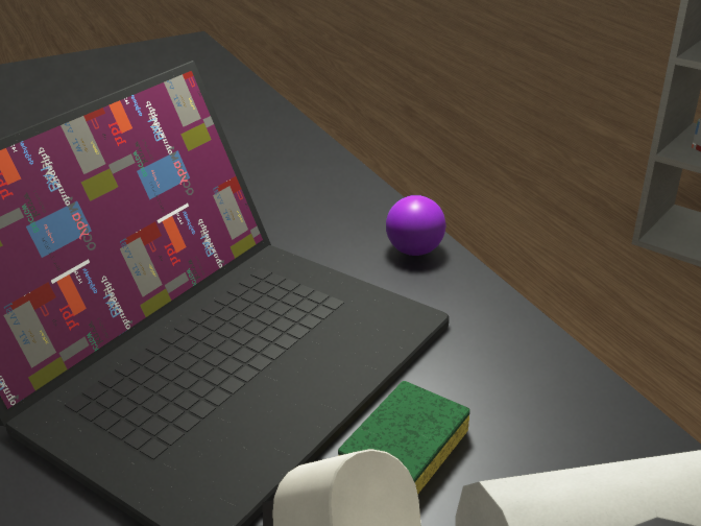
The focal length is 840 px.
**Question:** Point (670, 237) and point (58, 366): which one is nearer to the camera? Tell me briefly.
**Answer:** Point (58, 366) is nearer the lens.

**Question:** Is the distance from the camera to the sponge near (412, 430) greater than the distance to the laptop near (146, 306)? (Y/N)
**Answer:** N

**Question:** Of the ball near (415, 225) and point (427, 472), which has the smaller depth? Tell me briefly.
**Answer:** That would be point (427, 472).

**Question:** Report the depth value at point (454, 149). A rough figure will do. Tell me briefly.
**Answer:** About 2757 mm from the camera.

